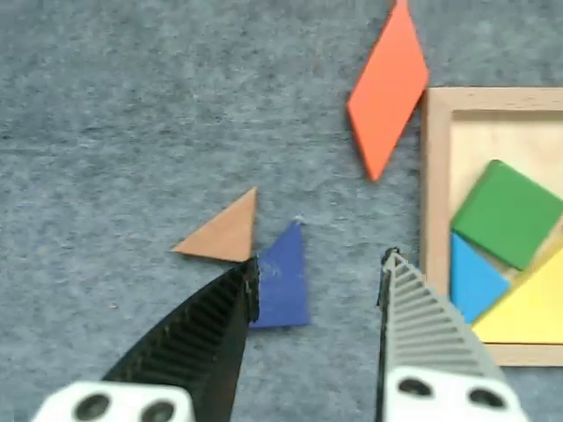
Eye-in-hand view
Tell me how far into the scene the point at <188, 121> sits, measured from the camera. Measure in cm. Answer in JSON.
=> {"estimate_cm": 17.6}
Judging from the image, how far is the point at <268, 304> from the point at <34, 156> in cm? Answer in JSON.
=> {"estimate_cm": 12.5}
What's the camera's distance to the point at <34, 156> in cm? Answer in JSON.
=> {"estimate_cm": 18.0}
What distance is the point at <135, 370> from the camera at in cm? Answer in JSON.
=> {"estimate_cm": 8.2}
Tell me the distance from the viewpoint to the point at <560, 338>. Measure in cm. Answer in JSON.
=> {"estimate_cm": 17.3}
Can you tell how far the point at <168, 26> is from the camera in cm? Answer in JSON.
=> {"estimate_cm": 17.1}
For this image, determine the depth of the point at <251, 25>. Measure in cm. Answer in JSON.
=> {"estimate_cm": 17.0}
The point at <268, 304> closer than 9cm to the lens? Answer in JSON.
=> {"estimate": false}
